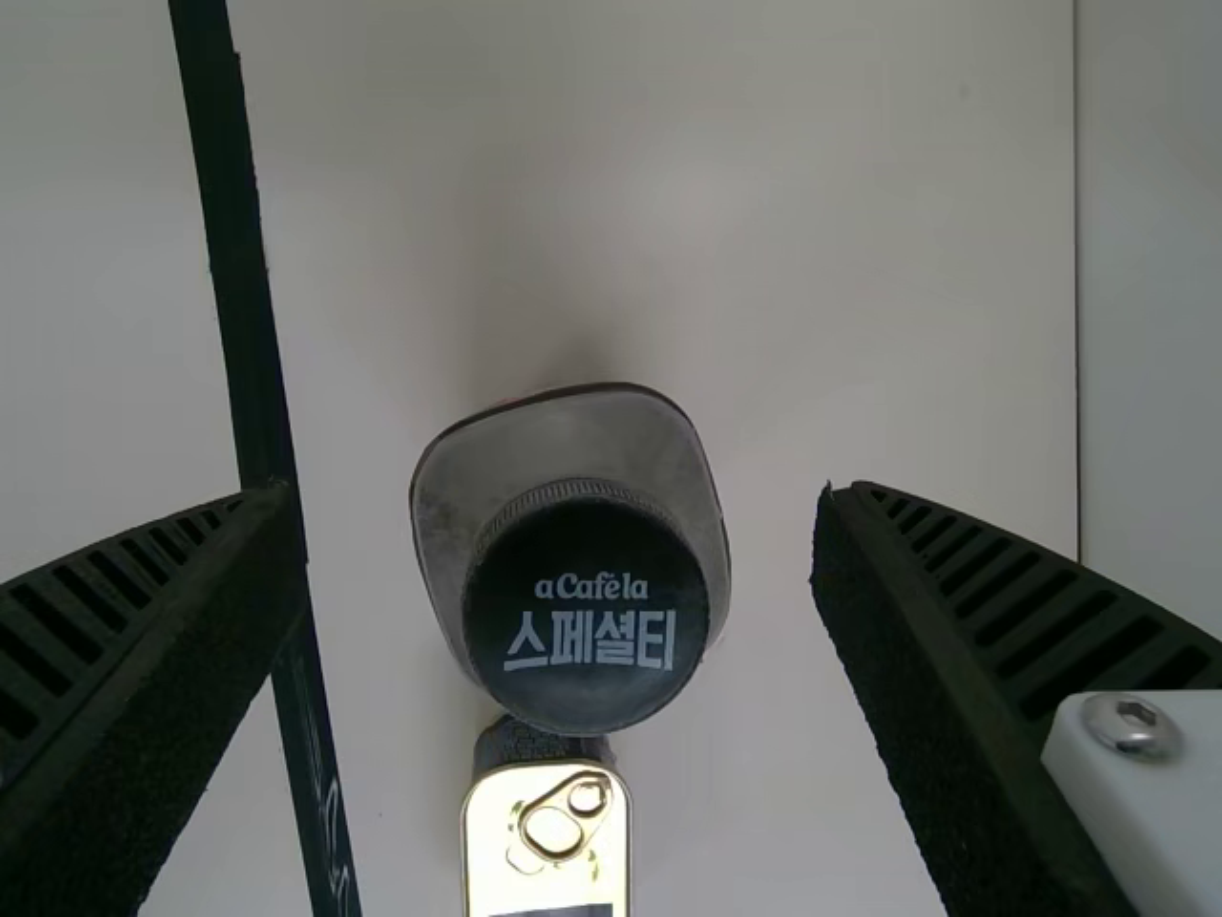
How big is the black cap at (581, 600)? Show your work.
Real span ≈ 4.0 cm
Opposite edges: (544, 488), (623, 727)
Span in the image = √((623 - 544)² + (727 - 488)²) = 252 px
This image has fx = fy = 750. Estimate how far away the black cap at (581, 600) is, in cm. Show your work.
Distance = focal length · real span / span in the image = 750 · 4.0 / 252 = 11.9 cm
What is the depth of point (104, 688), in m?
0.071
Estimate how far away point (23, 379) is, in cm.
25.7
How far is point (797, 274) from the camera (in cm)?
27.8
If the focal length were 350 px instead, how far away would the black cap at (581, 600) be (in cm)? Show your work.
Distance = focal length · real span / span in the image = 350 · 4.0 / 252 = 5.6 cm
